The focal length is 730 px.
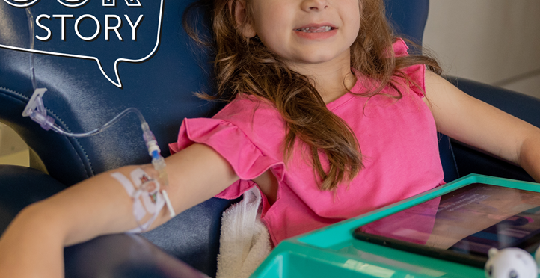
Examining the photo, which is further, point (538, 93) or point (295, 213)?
point (538, 93)

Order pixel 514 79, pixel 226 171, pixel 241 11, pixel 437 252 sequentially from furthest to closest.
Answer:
pixel 514 79
pixel 241 11
pixel 226 171
pixel 437 252

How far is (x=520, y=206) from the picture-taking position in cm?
75

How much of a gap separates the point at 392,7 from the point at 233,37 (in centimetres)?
30

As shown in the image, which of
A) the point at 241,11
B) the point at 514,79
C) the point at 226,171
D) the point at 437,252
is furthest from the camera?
the point at 514,79

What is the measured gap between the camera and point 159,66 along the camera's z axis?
2.94ft

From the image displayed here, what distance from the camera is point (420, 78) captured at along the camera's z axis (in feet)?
3.36

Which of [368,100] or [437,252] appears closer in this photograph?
[437,252]

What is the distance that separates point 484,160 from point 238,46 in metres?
0.41

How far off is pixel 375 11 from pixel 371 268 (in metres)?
0.54

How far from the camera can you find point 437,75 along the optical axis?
1079mm

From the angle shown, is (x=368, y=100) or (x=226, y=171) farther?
(x=368, y=100)

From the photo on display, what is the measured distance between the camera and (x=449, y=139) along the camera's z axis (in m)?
1.10

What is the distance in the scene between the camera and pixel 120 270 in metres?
0.59

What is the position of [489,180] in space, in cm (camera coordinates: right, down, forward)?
(26, 5, 86)

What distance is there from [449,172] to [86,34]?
57 centimetres

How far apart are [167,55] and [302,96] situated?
0.18 meters

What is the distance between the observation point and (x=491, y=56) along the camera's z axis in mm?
2425

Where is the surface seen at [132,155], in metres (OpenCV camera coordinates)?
(-0.16, 0.02, 0.83)

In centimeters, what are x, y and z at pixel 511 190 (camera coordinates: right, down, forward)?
(27, 6, 82)

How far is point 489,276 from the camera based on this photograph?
55 centimetres

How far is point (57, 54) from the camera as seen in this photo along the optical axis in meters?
0.80

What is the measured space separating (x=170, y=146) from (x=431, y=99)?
394 mm
